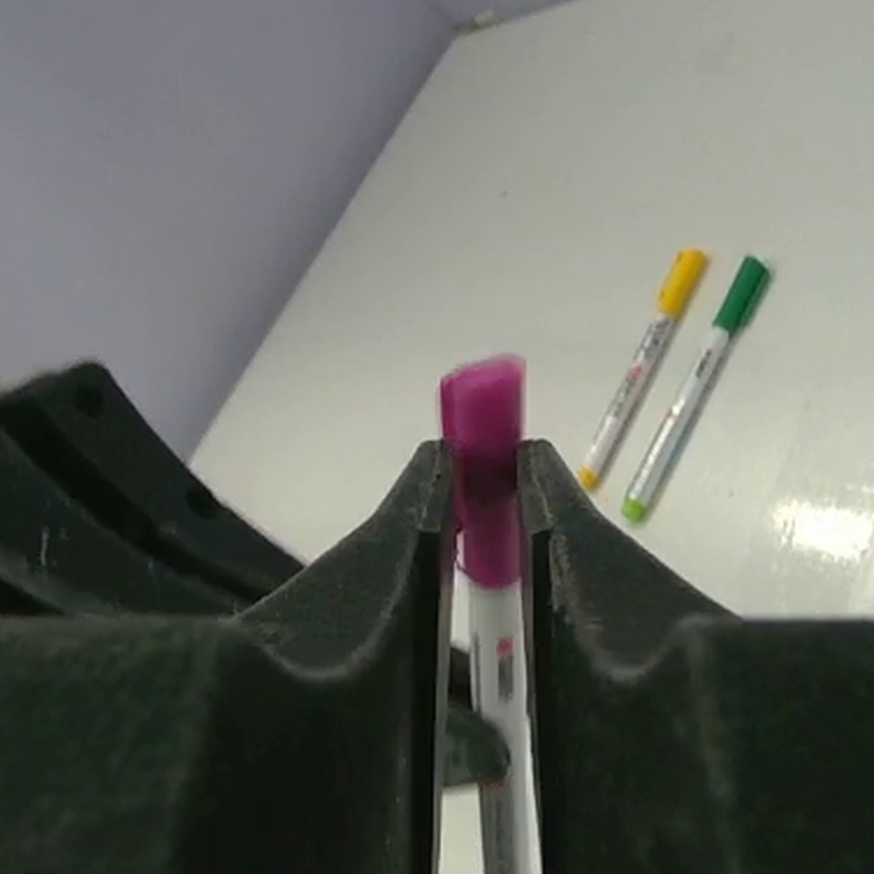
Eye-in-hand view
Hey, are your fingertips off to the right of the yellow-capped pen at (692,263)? No
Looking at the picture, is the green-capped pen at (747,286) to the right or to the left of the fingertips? Right
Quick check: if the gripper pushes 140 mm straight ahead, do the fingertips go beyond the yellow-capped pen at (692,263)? No
